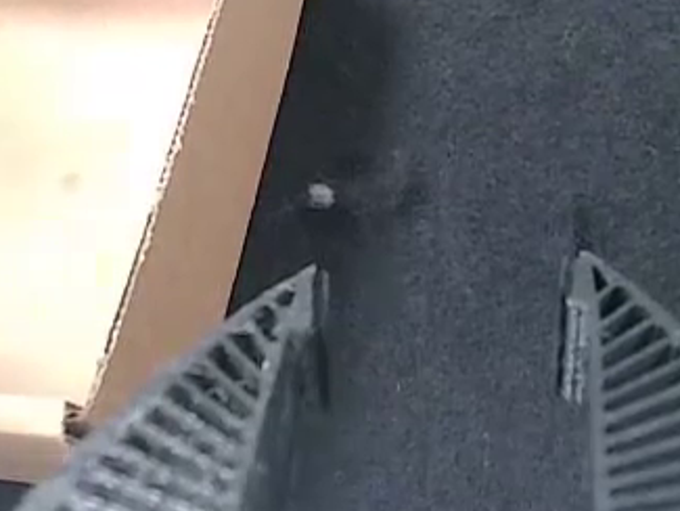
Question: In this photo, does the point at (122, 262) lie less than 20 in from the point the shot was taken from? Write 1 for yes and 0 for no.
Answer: 1

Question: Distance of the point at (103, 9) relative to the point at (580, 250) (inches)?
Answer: About 6.8 in.

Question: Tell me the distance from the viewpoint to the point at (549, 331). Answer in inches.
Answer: The point at (549, 331) sits about 8.9 in away.

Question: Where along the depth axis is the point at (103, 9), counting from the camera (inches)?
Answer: I'd estimate 12.1 in.

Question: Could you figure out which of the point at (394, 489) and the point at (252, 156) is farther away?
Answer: It would be the point at (252, 156).

